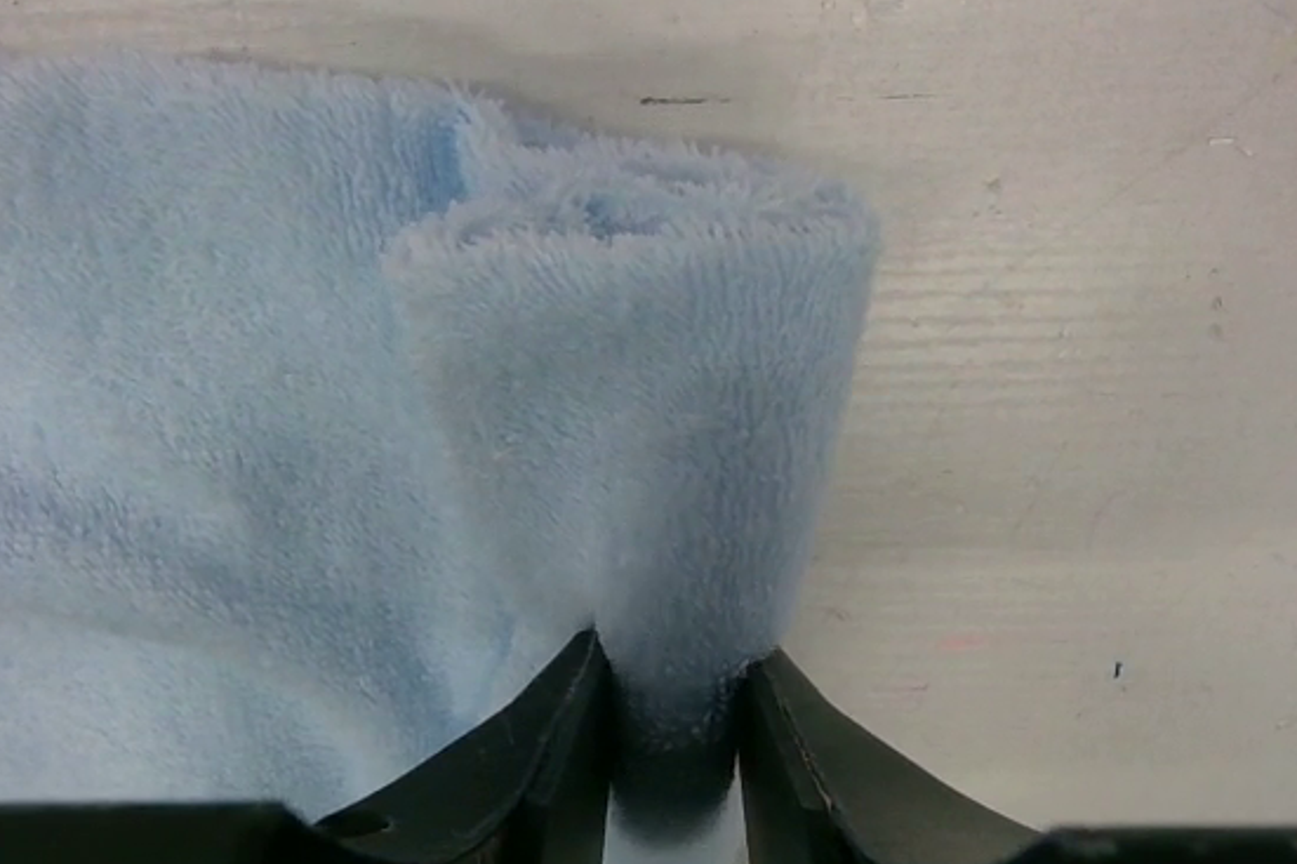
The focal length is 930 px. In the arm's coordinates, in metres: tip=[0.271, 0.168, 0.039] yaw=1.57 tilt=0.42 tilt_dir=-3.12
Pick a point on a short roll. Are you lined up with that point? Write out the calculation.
Short roll: pixel (664, 316)
Where the gripper would land: (674, 653)
Gap right in the image ≈ -0.001 m
Gap up in the image ≈ 0.054 m
Image right, in the arm's axes = (cos(yaw), sin(yaw)) = (cos(1.57), sin(1.57)) = (0.001, 1.000)
Image up, in the arm's axes = (-sin(yaw), cos(yaw)) = (-1.000, 0.001)
Move = gap right × image right + gap up × image up = -0.001 × (0.001, 1.000) + 0.054 × (-1.000, 0.001) = (-0.054, -0.001) m
Goal = tip + move = (0.271, 0.168) + (-0.054, -0.001) = (0.217, 0.167) m
Length of the move = √((-0.054)² + (-0.001)²) = 0.054 m
Lined up (within 0.02 m)? 0.054 ≥ 0.02, so no
